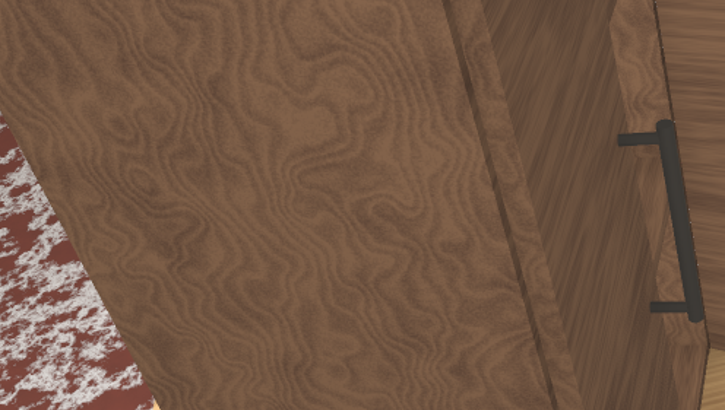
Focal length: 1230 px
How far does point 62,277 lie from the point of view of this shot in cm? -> 284.3
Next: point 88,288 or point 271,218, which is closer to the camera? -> point 271,218
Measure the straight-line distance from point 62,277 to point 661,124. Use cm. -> 227.5
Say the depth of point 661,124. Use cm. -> 75.2
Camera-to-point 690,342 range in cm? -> 116.5
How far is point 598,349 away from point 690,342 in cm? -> 49.9
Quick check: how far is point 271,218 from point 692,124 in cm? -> 50.6
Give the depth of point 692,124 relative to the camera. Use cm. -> 102.1
